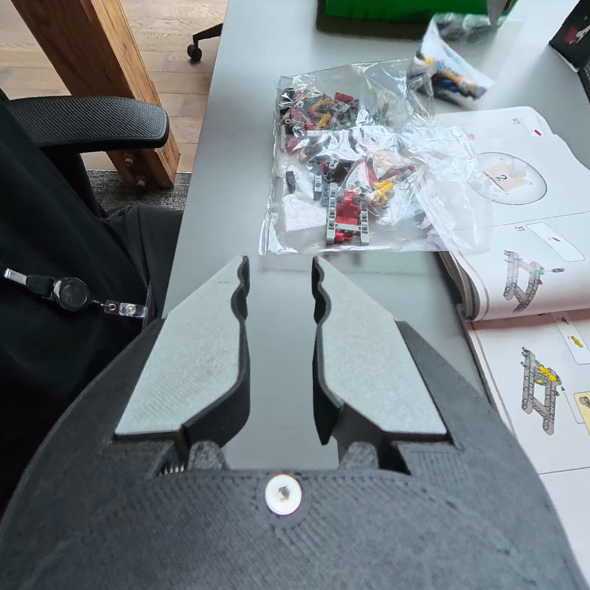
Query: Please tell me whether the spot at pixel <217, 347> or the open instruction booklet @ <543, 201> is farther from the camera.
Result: The open instruction booklet @ <543, 201>.
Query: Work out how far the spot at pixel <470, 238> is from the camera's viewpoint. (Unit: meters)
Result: 0.295 m.
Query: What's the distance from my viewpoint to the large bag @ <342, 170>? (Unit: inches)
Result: 13.2 in.
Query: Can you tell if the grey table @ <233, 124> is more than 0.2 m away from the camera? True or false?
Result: True.
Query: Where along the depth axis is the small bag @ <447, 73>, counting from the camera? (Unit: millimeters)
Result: 400 mm.
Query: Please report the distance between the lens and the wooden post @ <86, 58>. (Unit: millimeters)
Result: 738 mm.
